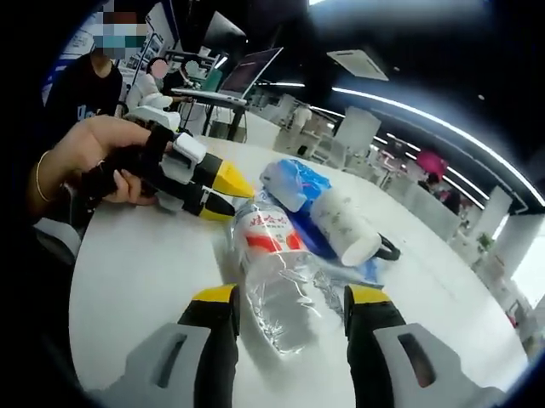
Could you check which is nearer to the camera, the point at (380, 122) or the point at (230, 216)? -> point at (230, 216)
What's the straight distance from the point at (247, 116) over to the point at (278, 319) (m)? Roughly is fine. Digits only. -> 1.9
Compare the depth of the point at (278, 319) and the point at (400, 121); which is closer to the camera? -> point at (278, 319)
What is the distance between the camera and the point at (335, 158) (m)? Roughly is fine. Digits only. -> 3.1
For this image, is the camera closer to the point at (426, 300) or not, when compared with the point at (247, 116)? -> yep
